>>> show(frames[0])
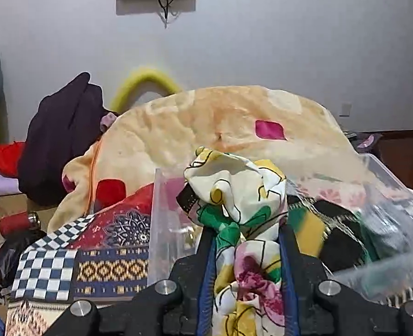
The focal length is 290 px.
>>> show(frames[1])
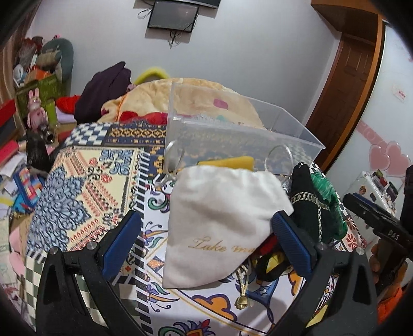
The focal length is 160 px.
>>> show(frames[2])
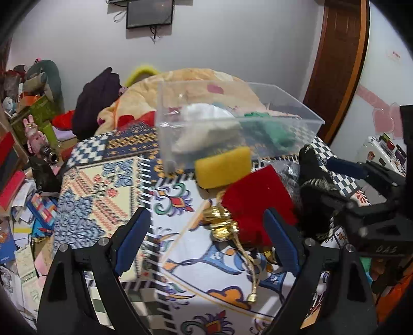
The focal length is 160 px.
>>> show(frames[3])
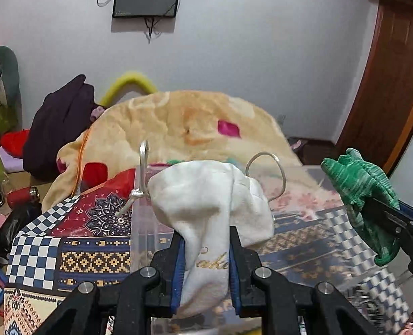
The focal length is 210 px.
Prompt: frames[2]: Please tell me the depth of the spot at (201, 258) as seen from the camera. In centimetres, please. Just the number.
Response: 13.4

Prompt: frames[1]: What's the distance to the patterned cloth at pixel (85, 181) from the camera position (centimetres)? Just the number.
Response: 15.4

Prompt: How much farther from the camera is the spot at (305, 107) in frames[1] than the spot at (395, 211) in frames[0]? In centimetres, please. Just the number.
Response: 167.6

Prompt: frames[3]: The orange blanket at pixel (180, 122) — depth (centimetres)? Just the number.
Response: 67.1

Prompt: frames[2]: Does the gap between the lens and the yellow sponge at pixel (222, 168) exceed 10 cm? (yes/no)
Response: yes

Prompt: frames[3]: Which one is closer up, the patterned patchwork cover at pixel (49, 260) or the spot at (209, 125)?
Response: patterned patchwork cover at pixel (49, 260)

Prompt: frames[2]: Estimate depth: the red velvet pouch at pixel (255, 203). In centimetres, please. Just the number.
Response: 14.4

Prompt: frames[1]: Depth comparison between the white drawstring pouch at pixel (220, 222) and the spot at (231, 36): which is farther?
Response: spot at (231, 36)

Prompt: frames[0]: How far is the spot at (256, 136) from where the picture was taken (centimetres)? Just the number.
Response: 73.7

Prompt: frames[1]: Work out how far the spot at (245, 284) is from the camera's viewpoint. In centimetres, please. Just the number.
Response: 11.2

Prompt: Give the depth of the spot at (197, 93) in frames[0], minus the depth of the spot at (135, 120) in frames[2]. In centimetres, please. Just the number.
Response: 42.2

